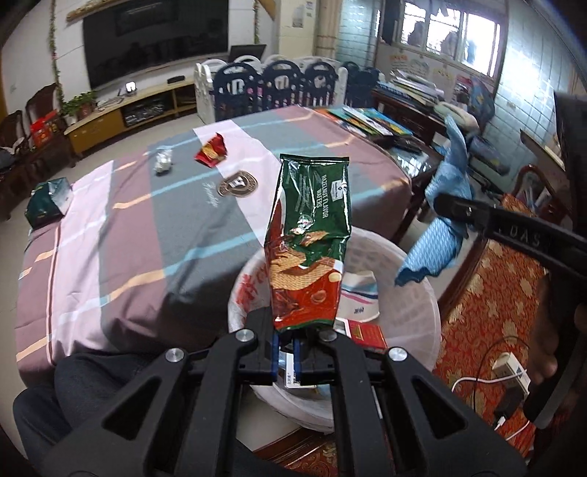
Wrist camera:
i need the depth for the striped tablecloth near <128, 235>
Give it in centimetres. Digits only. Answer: 33.0
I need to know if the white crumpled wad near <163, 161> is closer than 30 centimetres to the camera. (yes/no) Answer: no
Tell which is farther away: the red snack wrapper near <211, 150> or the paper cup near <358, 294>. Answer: red snack wrapper
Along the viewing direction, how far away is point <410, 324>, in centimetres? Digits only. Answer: 28.5
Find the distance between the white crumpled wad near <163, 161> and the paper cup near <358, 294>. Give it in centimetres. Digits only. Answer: 48.2
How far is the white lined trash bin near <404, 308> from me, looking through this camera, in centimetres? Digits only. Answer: 31.3
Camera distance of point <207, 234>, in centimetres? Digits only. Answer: 33.7
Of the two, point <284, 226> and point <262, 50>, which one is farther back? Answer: point <262, 50>
